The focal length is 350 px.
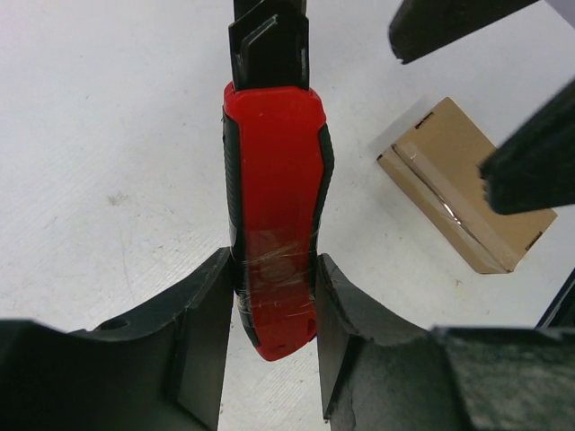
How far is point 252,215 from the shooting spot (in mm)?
115

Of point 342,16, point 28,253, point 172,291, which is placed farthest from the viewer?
point 342,16

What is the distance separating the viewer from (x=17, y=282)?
33.4cm

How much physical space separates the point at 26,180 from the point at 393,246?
0.394 m

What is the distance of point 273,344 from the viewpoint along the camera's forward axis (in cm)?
16.9

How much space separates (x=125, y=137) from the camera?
37.5 cm

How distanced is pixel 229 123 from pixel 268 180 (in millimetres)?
20

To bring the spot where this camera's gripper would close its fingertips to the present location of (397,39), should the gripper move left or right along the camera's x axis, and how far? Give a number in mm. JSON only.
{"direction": "right", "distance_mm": 47}

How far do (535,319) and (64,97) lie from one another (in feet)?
1.934

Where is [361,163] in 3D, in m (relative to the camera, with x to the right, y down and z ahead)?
(0.089, -0.065, 0.414)

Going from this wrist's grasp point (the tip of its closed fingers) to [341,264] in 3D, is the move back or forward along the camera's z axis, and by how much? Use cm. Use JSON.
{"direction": "forward", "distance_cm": 23.9}

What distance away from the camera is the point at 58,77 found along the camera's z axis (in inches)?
14.74

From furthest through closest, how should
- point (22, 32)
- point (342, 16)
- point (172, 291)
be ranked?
1. point (342, 16)
2. point (22, 32)
3. point (172, 291)

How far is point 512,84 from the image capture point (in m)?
0.471

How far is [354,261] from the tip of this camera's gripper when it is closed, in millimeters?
257

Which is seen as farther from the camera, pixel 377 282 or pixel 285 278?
pixel 377 282

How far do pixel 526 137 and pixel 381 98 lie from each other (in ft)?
1.284

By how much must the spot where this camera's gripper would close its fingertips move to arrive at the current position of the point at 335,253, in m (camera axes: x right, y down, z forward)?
(0.060, 0.020, 0.240)

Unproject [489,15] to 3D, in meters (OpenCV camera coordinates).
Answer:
(0.070, -0.070, 0.119)

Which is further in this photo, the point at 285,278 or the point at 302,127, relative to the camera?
the point at 285,278

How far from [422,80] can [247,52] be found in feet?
1.395

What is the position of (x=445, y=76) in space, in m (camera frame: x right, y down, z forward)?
(0.208, -0.186, 0.456)

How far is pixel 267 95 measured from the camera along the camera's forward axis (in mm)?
95

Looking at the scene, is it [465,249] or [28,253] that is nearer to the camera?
[28,253]

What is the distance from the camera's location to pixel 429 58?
0.457m

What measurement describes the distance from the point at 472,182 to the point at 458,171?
18mm

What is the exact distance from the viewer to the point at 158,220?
36.6cm
